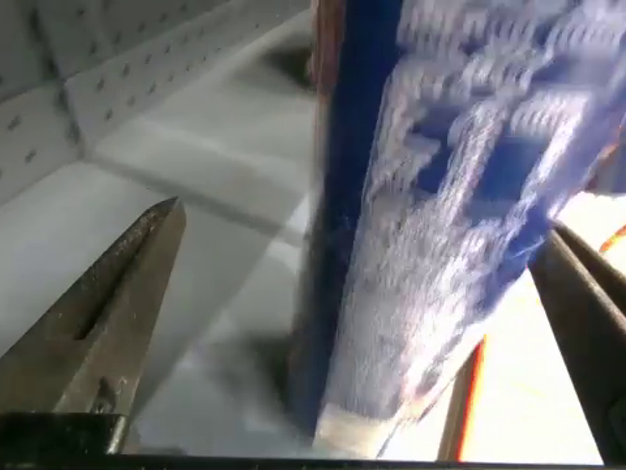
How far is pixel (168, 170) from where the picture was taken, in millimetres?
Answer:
280 mm
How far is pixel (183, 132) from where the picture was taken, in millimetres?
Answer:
311 mm
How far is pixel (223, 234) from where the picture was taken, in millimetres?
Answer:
248 mm
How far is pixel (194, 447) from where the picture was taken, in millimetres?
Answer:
165 mm
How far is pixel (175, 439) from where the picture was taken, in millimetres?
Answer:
165 mm
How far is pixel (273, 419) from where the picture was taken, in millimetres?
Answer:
178 mm
